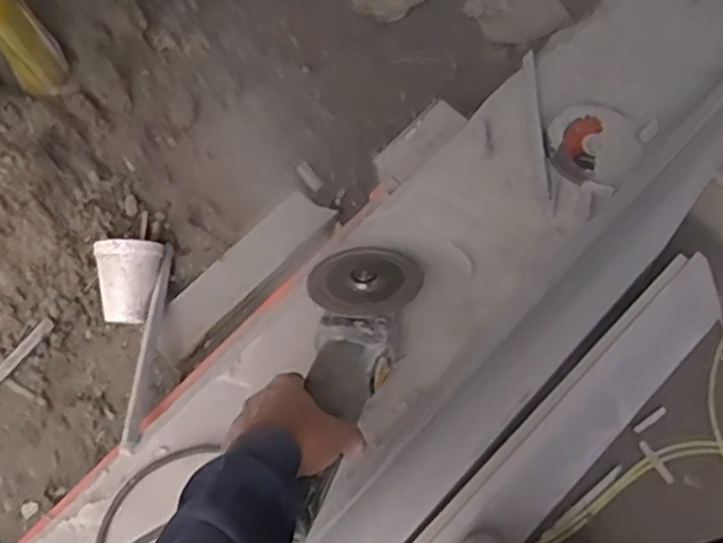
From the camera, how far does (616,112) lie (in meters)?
0.803

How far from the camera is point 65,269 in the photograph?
90.8cm

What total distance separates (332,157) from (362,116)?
7.1cm

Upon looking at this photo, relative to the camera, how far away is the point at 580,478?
1.550m

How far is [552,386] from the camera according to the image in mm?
1485

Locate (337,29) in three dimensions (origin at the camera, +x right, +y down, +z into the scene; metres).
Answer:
(-0.034, -0.353, 1.063)

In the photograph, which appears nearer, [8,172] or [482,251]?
[482,251]

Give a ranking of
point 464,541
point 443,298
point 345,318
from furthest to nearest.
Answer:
1. point 464,541
2. point 443,298
3. point 345,318

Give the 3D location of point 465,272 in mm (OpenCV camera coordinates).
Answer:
(106, 1, 747)

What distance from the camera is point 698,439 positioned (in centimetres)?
160.5

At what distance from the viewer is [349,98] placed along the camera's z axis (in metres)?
0.993

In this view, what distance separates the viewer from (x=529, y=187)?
77.2cm

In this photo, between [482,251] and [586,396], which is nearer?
[482,251]

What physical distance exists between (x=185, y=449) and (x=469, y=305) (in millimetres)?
303

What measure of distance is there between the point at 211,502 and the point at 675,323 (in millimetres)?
1428

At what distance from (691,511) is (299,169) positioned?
116.5 cm

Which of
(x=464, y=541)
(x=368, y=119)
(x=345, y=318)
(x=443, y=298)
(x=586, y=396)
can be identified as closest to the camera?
(x=345, y=318)

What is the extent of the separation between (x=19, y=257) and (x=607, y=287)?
1.040 m

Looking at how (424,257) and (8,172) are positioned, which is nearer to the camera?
(424,257)

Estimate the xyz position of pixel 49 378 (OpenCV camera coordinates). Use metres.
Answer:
(-0.370, 0.126, 0.892)

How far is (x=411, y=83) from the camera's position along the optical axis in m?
1.022

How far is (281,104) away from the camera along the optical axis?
100.1 centimetres

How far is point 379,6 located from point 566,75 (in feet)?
1.158
